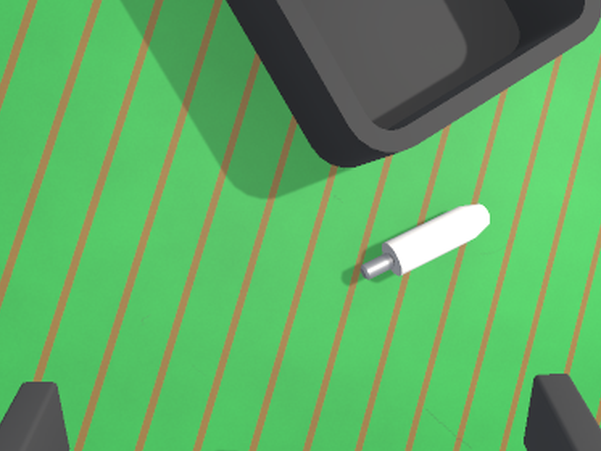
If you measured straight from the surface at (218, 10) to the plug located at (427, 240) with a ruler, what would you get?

About 10.1 cm.

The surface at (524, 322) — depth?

About 25.2 cm.

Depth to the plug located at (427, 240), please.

About 23.0 cm.

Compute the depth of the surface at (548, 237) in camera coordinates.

About 25.5 cm.

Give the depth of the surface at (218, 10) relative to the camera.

About 22.6 cm.

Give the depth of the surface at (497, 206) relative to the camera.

About 25.0 cm.

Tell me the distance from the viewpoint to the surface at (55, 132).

About 21.2 cm.

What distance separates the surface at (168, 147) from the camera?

About 22.1 cm.

